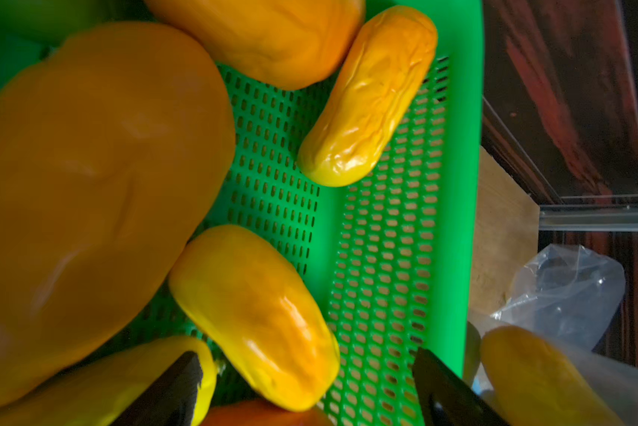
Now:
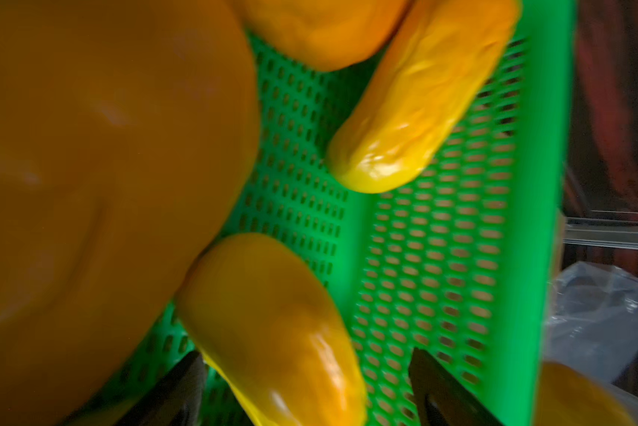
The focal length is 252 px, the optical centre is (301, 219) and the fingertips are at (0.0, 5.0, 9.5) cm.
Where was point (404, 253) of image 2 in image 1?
[367, 235]
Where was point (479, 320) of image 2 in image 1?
[422, 293]
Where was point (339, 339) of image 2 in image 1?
[304, 300]
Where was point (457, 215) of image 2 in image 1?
[405, 200]
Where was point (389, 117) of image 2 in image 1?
[342, 123]
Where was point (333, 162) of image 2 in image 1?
[302, 163]
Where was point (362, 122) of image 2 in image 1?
[323, 129]
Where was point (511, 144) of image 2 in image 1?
[444, 138]
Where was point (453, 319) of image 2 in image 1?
[404, 295]
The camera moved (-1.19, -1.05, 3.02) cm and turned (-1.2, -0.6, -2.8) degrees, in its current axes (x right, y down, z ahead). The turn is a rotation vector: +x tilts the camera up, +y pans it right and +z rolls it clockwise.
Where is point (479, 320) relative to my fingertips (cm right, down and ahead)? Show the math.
Match in image 1: (422, 293)
Lens distortion: small
Without the rotation = (422, 293) rotated by (1.2, 0.6, 2.8) degrees = (421, 294)
Disparity in x = 421 - 479 = -58 px
Pixels from centre = 421 - 301 = 120 px
Depth = (focal length * move right - pixels from centre * move ahead) / disparity = (252 * (-1.19) - 120 * 3.02) / (-58) = (-299.88 - 362.4) / (-58) = -662.28 / (-58) = 11.4 cm
Right of the camera ≈ 8.1 cm
Down from the camera ≈ 4.3 cm
From the fingertips = (right, down, depth) - fingertips = (8.1, 4.3, 11.4) - (0.0, 5.0, 9.5) = (8.1, -0.7, 1.9) cm
Between the fingers? no
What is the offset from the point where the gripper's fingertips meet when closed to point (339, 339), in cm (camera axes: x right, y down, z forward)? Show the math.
Match in image 1: (304, 300)
Lens distortion: small
Without the rotation = (304, 300) rotated by (1.2, 0.6, 2.8) degrees = (303, 294)
Disparity in y = 294 - 339 = -45 px
Pixels from centre = 294 - 219 = 75 px
Depth = (focal length * move down - pixels from centre * move ahead) / disparity = (252 * (-1.05) - 75 * 3.02) / (-45) = (-264.6 - 226.5) / (-45) = -491.1 / (-45) = 10.9 cm
Right of the camera ≈ 1.6 cm
Down from the camera ≈ 4.8 cm
From the fingertips = (right, down, depth) - fingertips = (1.6, 4.8, 10.9) - (0.0, 5.0, 9.5) = (1.6, -0.2, 1.4) cm
Between the fingers? maybe
